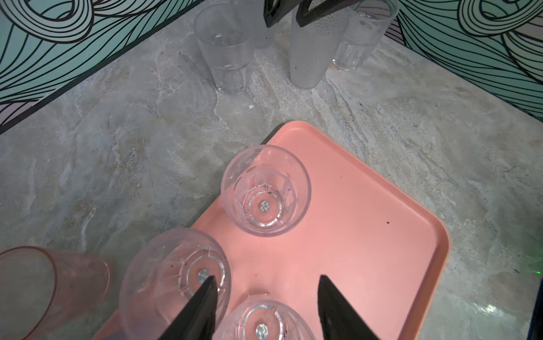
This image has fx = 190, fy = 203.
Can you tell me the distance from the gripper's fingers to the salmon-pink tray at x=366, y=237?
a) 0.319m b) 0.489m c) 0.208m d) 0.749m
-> c) 0.208m
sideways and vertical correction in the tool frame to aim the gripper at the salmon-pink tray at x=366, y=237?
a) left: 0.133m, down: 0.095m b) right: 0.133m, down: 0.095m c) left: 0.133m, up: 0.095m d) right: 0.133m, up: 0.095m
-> b) right: 0.133m, down: 0.095m
